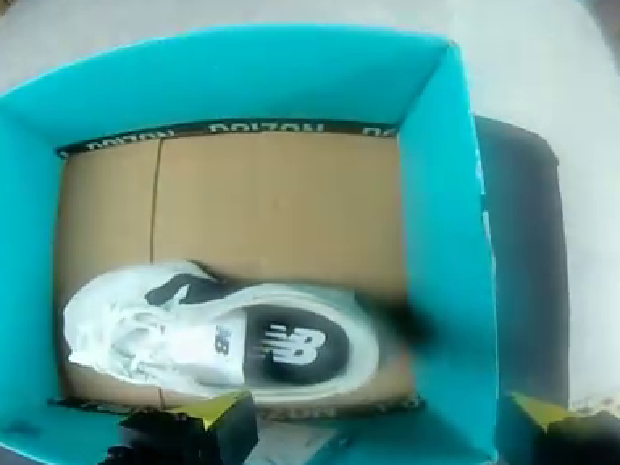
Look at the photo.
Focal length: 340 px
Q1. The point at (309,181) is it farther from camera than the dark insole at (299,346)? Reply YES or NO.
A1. YES

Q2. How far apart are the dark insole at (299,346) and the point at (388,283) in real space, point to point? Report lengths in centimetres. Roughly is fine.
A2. About 11 cm

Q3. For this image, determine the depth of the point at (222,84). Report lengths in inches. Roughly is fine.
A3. About 10 in

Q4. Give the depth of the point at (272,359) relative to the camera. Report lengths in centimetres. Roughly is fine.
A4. About 25 cm

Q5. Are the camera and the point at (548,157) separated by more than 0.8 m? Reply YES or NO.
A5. NO

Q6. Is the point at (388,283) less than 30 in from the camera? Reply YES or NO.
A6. YES

